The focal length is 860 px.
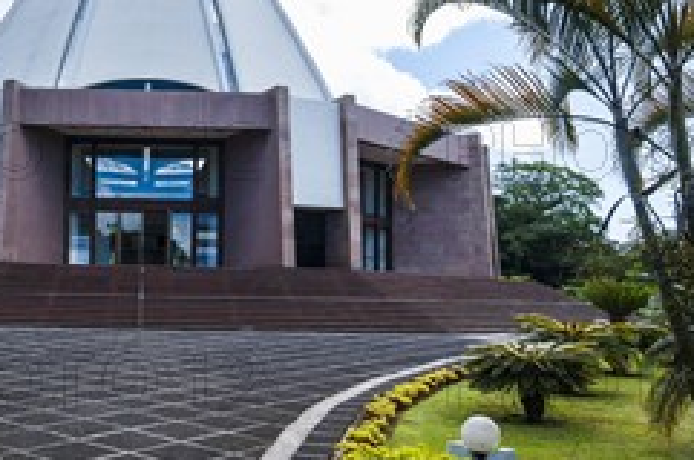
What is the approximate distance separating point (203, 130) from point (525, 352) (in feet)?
66.5

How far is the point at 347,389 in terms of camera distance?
9.66m

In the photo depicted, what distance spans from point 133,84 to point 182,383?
85.8 feet

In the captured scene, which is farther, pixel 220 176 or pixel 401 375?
pixel 220 176

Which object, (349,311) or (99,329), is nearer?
(99,329)

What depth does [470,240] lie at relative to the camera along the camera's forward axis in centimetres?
3413

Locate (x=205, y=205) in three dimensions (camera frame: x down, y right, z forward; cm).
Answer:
(-86, -503, 3001)

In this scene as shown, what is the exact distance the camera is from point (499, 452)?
4902 millimetres

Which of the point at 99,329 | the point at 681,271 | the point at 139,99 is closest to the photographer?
the point at 681,271

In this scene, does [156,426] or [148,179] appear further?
[148,179]

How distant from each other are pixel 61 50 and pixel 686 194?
32990mm

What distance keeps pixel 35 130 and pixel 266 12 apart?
14.8 meters

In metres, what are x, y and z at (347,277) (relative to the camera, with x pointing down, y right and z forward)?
(1.32, -0.12, 24.32)

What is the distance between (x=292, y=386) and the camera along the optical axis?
9520 millimetres

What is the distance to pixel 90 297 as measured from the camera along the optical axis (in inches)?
772

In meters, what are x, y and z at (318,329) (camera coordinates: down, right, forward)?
(2.21, -0.72, 19.33)

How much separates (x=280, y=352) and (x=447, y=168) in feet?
70.7

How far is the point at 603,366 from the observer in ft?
33.3

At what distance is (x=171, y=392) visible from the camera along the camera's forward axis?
845 centimetres

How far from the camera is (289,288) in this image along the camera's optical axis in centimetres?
2276

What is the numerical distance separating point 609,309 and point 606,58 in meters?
10.2

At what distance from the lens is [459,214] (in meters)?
34.3

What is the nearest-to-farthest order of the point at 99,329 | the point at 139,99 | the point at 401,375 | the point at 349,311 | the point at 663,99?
1. the point at 663,99
2. the point at 401,375
3. the point at 99,329
4. the point at 349,311
5. the point at 139,99
